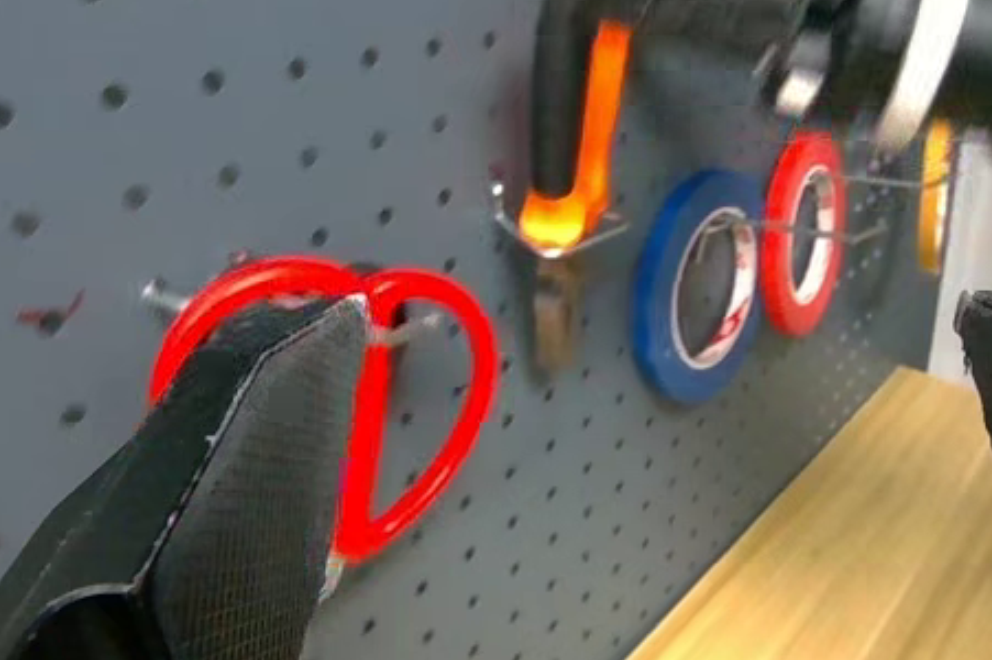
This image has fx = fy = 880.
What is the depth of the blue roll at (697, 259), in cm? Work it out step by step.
Real span ≈ 11.0 cm
Edges: (694, 401), (699, 172)
Span in pixels = √((699 − 694)² + (401 − 172)²) = 229 px
Distance = focal length × real span ÷ span in pixels = 880 × 11.0 ÷ 229 = 42.3 cm
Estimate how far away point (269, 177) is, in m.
0.234
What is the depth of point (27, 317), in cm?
19.5
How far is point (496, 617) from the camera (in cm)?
35.7
